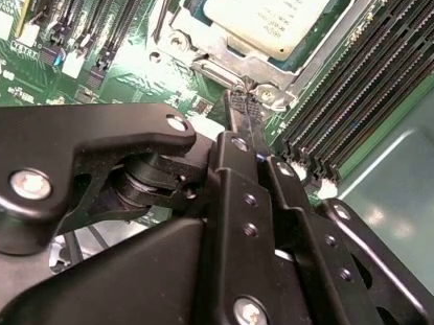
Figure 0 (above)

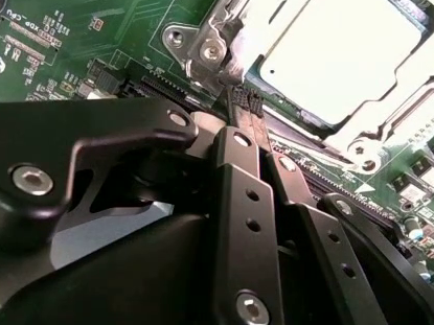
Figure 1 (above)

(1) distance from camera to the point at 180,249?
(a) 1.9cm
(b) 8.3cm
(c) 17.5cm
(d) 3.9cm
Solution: b
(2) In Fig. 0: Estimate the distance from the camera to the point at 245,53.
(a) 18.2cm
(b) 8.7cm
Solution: a
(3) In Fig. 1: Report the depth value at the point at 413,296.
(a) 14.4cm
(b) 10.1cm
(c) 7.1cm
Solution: b
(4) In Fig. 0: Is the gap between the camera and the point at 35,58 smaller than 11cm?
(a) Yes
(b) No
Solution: b
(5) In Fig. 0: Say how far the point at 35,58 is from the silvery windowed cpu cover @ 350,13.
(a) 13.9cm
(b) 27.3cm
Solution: a
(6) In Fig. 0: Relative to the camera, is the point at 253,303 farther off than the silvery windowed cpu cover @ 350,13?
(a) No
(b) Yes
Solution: a
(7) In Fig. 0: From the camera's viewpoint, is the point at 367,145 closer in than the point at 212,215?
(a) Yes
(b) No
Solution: b
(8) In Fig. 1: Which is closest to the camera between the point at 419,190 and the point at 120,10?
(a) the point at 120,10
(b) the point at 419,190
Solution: a
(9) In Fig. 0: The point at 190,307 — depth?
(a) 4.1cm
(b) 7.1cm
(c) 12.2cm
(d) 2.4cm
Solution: b
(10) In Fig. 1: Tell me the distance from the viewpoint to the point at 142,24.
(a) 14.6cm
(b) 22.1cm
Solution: a
